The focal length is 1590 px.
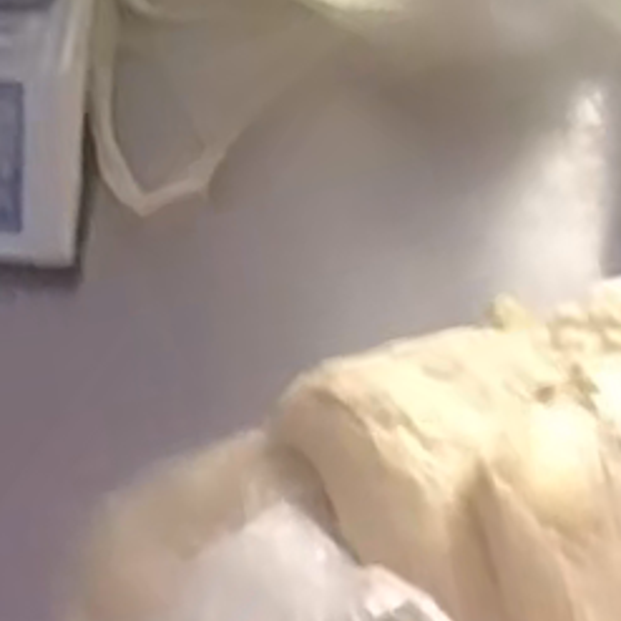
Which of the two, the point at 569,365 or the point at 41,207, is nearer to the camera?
the point at 569,365

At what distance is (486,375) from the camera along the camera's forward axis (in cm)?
72.1

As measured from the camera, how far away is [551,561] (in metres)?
0.625

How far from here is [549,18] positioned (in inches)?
33.39

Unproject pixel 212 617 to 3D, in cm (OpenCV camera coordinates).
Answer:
(-3.5, 11.0, 57.7)

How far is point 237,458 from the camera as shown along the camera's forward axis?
27.68 inches

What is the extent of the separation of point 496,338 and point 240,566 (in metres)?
0.211

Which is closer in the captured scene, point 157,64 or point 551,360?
point 551,360

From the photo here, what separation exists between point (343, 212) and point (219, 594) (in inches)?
19.00

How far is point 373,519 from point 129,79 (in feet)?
1.020

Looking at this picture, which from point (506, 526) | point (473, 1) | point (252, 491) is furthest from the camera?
point (473, 1)

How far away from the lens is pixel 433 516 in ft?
2.092

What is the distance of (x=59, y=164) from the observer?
0.794m

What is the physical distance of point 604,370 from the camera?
696 millimetres

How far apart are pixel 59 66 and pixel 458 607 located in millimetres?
334

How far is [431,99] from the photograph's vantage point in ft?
2.684

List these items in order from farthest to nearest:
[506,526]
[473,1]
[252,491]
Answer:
[473,1]
[252,491]
[506,526]

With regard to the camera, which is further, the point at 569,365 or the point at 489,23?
the point at 489,23

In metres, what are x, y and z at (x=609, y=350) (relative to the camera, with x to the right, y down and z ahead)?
(0.131, 0.017, 0.706)

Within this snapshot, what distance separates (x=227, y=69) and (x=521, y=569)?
1.163 ft

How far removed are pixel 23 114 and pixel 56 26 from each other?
47mm

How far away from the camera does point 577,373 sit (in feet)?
2.293

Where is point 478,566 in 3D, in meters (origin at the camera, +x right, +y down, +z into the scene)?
(0.066, 0.100, 0.632)
